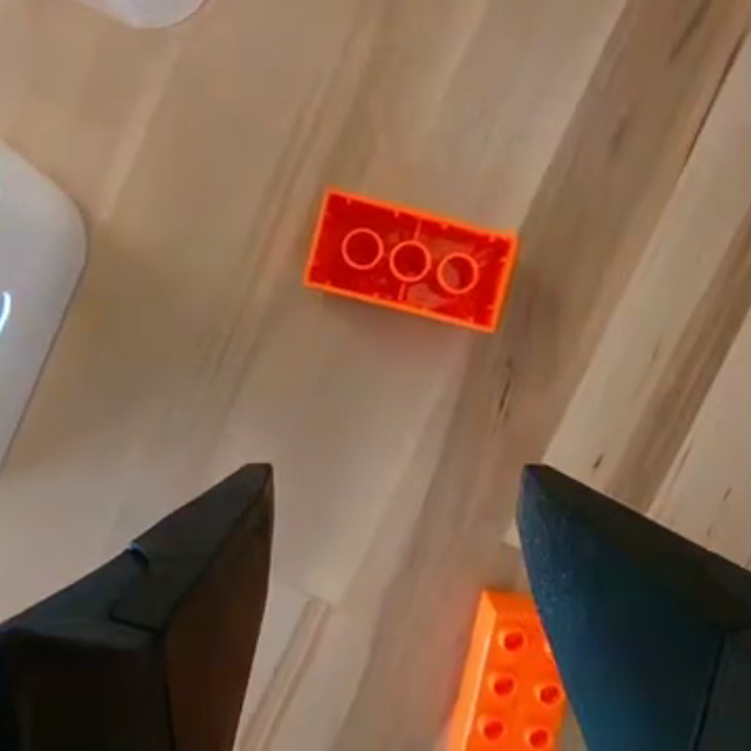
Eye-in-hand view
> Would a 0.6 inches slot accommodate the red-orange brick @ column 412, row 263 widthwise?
No.
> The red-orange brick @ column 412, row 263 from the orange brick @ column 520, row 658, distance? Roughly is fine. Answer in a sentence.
It's about 5 inches.
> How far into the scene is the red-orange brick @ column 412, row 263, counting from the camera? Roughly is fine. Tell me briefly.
Around 9 inches.
